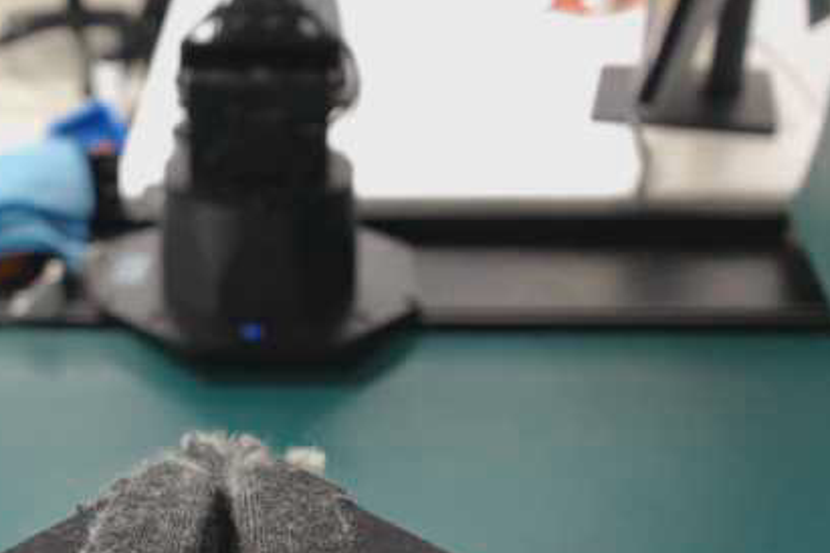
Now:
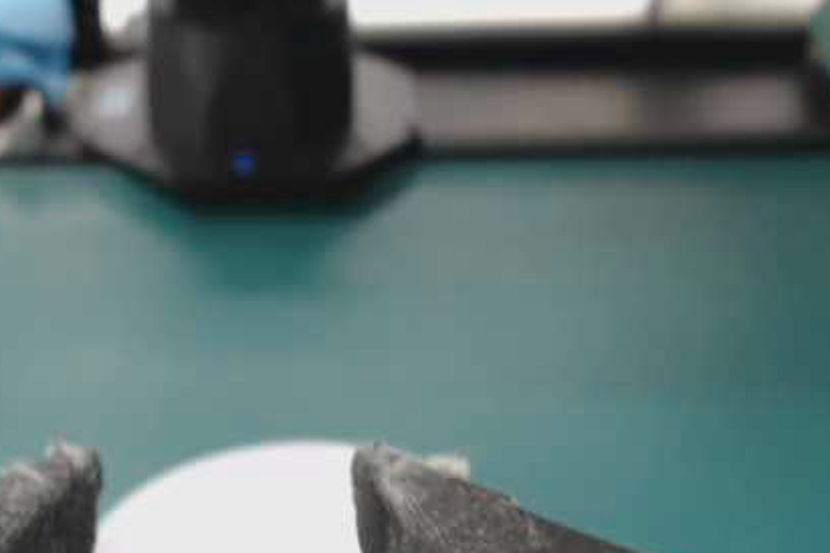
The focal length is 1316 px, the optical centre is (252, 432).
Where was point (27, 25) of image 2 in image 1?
[51, 195]
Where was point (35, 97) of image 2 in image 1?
[56, 264]
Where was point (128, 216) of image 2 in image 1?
[141, 380]
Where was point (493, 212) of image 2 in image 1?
[488, 385]
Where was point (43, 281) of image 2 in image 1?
[59, 442]
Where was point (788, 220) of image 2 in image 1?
[768, 399]
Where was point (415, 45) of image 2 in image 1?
[414, 221]
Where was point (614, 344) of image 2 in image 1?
[602, 516]
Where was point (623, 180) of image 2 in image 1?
[611, 356]
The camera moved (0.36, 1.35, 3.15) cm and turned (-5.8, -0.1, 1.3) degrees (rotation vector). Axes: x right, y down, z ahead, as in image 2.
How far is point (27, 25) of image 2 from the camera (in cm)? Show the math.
In image 1: (51, 195)
Lens distortion: small
Without the rotation = (51, 195) rotated by (5.8, 0.1, -1.3) degrees = (42, 59)
Parallax in y = 59 - 25 = 34 px
Pixels from centre = 59 - 432 = -373 px
Depth = (focal length × move down - pixels from centre × move ahead) / parallax = (1316 × 1.35 - (-373) × 3.15) / 34 = (1776.6 - (-1174.95)) / 34 = 2951.55 / 34 = 86.8 cm
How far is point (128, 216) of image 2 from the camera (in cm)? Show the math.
In image 1: (141, 380)
Lens distortion: small
Without the rotation = (141, 380) rotated by (5.8, 0.1, -1.3) degrees = (140, 248)
Parallax in y = 248 - 216 = 32 px
Pixels from centre = 248 - 432 = -184 px
Depth = (focal length × move down - pixels from centre × move ahead) / parallax = (1316 × 1.35 - (-184) × 3.15) / 32 = (1776.6 - (-579.6)) / 32 = 2356.2 / 32 = 73.6 cm
